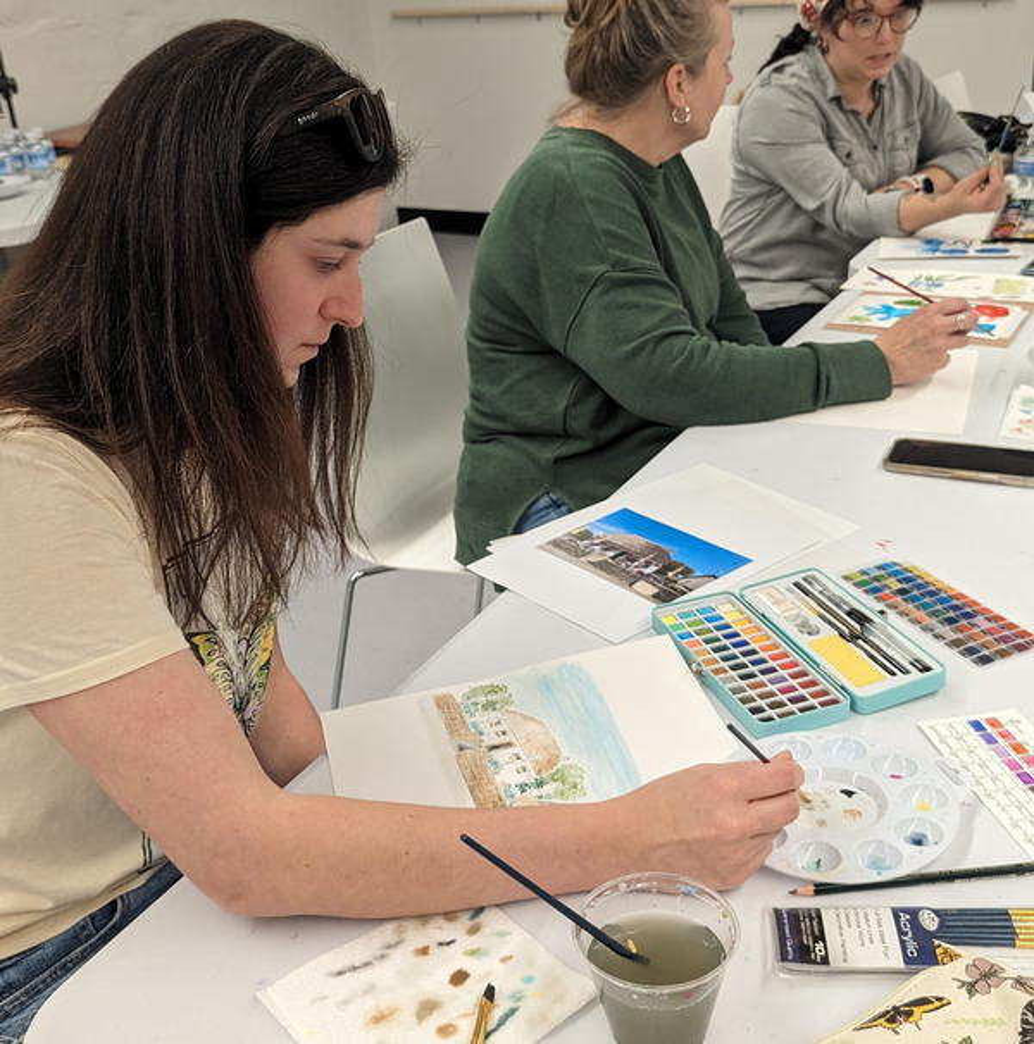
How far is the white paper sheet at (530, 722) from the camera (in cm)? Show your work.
Edges: (332, 787), (708, 698)
True span ≈ 32.5 cm
Span in the image = sqrt((708 - 332)^2 + (787 - 698)^2) = 386 px
Focal length ≈ 1160 px
Distance = focal length * true span / span in the image = 1160 * 32.5 / 386 = 97.7 cm
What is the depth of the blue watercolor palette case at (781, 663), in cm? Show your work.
Edges: (653, 618), (943, 687)
True span ≈ 26.5 cm
Span in the image = sqrt((943 - 653)^2 + (687 - 618)^2) = 298 px
Distance = focal length * true span / span in the image = 1160 * 26.5 / 298 = 103.2 cm
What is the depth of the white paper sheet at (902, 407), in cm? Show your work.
Edges: (801, 422), (975, 349)
True span ≈ 26.0 cm
Span in the image = sqrt((975 - 801)^2 + (422 - 349)^2) = 189 px
Distance = focal length * true span / span in the image = 1160 * 26.0 / 189 = 159.6 cm
